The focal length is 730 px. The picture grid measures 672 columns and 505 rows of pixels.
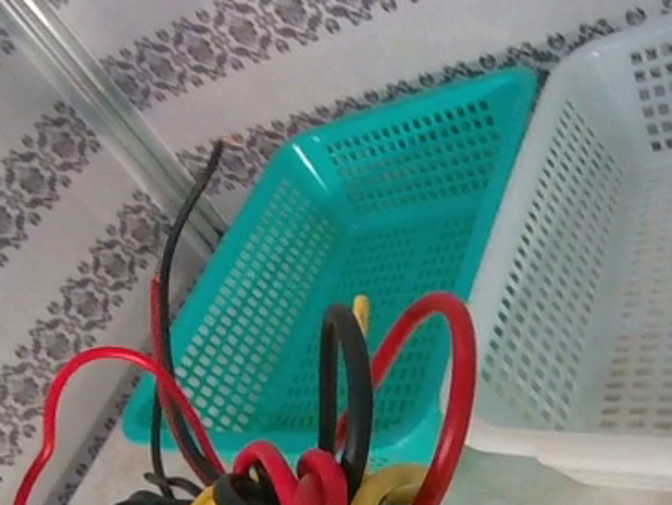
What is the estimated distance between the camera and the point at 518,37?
0.610 m

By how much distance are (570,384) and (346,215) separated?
33.5 cm

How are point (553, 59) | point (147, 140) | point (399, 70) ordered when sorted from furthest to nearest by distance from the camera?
point (147, 140) → point (399, 70) → point (553, 59)

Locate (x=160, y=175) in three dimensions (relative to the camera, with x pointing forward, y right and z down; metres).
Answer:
(0.874, -0.211, -0.092)

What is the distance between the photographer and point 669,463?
29.4 centimetres

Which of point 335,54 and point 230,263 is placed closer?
point 230,263

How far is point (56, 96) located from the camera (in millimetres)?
797

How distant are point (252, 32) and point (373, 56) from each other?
121mm

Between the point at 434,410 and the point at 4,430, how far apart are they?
0.514 metres

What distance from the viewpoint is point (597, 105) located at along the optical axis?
1.811ft

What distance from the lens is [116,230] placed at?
0.841 meters

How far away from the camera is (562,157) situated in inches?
20.16

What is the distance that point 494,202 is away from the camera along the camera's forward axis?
478 millimetres

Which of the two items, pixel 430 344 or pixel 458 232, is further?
pixel 458 232

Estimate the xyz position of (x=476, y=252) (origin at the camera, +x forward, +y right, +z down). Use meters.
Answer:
(0.451, 0.086, 0.001)

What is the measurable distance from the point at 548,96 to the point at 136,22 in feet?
1.401

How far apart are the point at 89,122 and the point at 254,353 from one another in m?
0.377

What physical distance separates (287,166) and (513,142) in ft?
0.821

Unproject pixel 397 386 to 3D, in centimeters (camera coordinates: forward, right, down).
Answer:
(54.5, 4.6, 10.2)

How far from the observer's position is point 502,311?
0.421m

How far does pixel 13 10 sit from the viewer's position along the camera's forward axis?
0.751 metres

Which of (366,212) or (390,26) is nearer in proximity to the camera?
(390,26)

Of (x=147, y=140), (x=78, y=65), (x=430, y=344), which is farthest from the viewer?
(x=147, y=140)
